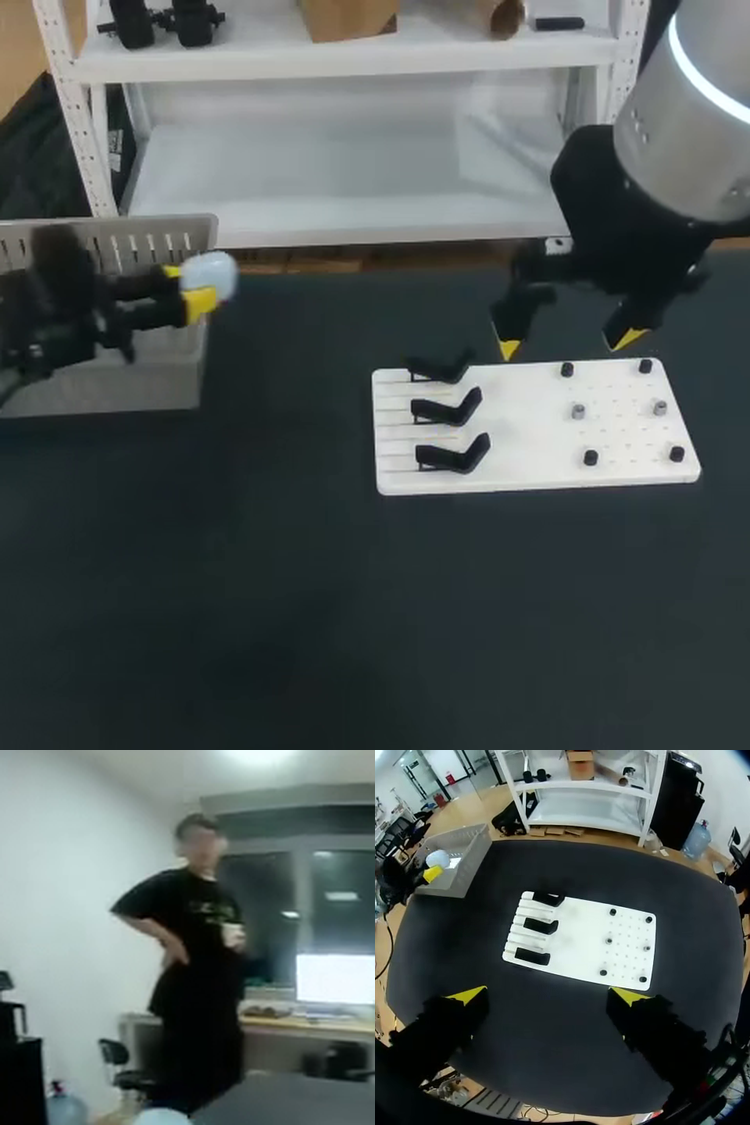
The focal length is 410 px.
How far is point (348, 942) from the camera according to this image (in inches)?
117.91

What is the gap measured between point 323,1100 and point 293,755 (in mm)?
2568

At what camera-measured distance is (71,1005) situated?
2.27m

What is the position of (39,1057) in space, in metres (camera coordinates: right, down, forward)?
(-0.635, 0.498, 1.630)

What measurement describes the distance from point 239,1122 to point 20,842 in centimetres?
198.1

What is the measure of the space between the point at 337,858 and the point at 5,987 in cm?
257.5

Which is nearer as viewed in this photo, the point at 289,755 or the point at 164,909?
the point at 164,909

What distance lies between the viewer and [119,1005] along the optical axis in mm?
2652

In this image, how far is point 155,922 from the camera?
1.62 m

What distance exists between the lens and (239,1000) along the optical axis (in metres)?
1.76

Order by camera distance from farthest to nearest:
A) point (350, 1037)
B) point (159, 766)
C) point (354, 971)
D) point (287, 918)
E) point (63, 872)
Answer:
1. point (287, 918)
2. point (159, 766)
3. point (354, 971)
4. point (63, 872)
5. point (350, 1037)

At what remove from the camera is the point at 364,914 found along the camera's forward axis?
2958 millimetres

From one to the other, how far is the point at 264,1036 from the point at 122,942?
1113mm

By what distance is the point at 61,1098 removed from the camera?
174.0 centimetres

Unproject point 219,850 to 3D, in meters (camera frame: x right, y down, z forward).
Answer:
(0.141, -0.385, 1.775)

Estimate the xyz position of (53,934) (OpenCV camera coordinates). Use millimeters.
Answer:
(-738, -37, 2221)

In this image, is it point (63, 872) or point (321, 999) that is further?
point (321, 999)

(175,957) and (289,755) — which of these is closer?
(175,957)

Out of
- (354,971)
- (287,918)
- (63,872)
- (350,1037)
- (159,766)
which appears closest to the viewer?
(350,1037)

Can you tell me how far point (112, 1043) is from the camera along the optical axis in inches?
79.54

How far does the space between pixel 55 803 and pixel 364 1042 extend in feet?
7.36

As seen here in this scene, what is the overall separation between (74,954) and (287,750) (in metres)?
1.95

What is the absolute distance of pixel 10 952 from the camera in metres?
1.94
